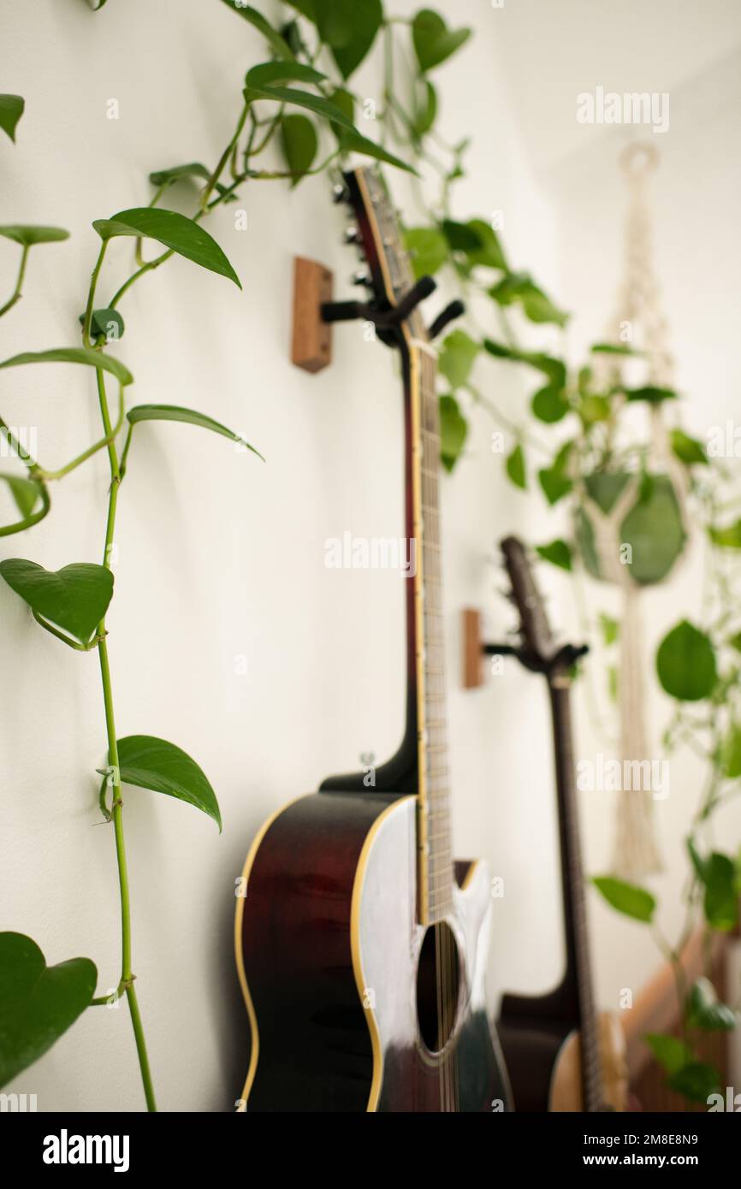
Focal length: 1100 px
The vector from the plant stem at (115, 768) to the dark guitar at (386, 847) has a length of 23 cm.
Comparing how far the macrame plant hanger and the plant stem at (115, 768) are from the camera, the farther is the macrame plant hanger.
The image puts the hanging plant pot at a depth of 142 cm.
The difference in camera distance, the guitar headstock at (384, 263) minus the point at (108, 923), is 18 cm.
